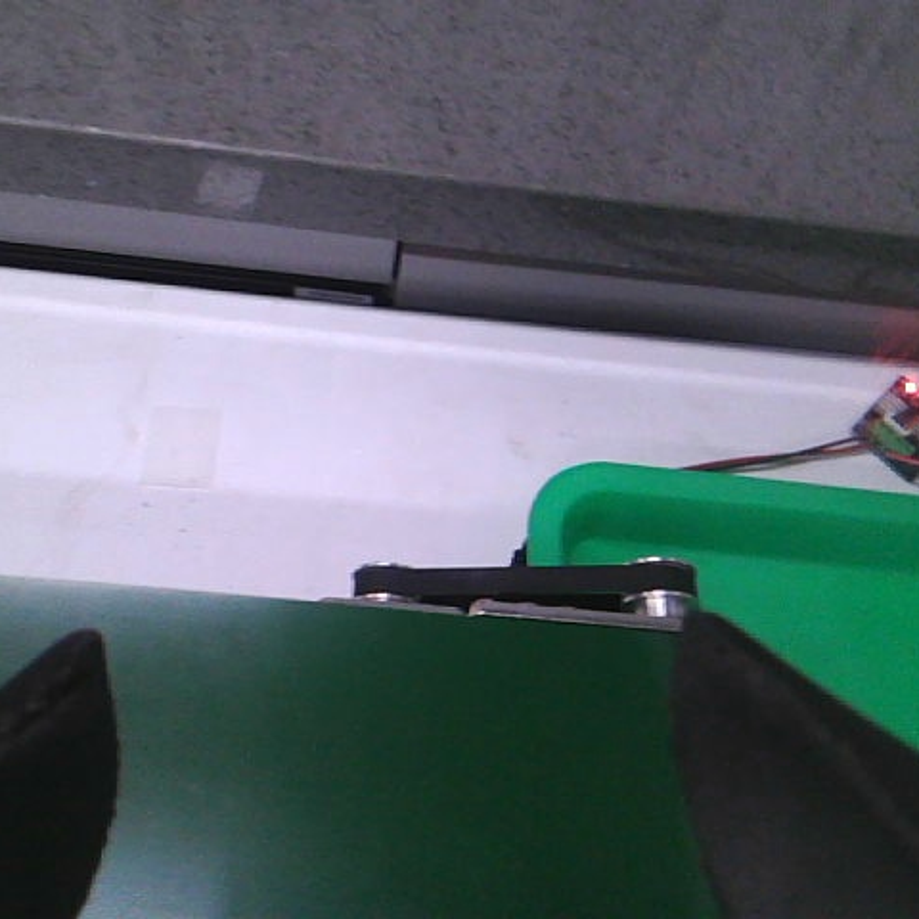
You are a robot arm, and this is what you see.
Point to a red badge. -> can't see any red badge
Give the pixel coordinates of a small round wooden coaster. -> small round wooden coaster not visible
